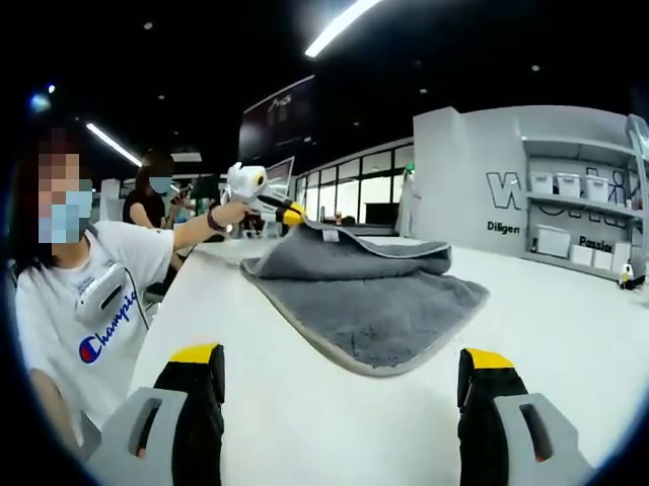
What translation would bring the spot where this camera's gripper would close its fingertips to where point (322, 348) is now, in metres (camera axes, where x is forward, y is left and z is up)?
(0.041, 0.023, -0.025)

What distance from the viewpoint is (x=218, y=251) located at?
22.53 inches

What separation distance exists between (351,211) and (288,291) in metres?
5.024

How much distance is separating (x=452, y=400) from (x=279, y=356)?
132mm

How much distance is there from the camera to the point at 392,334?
0.599ft

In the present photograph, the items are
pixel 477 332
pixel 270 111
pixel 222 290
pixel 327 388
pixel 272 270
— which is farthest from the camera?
pixel 270 111

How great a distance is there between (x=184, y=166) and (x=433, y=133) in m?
6.376

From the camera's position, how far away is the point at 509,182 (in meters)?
1.877

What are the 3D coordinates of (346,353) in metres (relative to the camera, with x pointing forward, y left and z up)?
(0.153, -0.007, -0.077)

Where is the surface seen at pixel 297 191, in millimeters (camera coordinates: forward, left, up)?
(6760, 1300, 2044)

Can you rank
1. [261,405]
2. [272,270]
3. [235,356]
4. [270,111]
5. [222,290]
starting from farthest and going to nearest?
[270,111]
[272,270]
[222,290]
[235,356]
[261,405]

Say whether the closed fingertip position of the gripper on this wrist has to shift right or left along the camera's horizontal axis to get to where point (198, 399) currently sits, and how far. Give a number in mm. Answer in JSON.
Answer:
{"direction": "left", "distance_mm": 67}

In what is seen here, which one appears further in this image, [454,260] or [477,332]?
[454,260]

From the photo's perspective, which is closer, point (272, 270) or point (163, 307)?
point (163, 307)

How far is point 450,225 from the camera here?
260.7 cm

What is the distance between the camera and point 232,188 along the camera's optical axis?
409mm

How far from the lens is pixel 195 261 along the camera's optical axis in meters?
0.436

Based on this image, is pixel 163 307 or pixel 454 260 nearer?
pixel 163 307

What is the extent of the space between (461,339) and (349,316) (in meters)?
0.121

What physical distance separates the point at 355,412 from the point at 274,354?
0.082 metres

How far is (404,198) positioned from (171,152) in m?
5.345

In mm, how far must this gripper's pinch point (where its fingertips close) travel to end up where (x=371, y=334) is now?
62

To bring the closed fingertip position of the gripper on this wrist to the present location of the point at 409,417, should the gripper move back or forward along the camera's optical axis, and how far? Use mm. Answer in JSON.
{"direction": "back", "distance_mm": 35}

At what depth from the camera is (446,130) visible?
2375mm

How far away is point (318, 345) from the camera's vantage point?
0.562ft

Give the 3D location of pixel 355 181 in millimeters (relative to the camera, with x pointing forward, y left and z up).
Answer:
(4997, -442, 1758)

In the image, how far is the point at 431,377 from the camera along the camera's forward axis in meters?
0.127
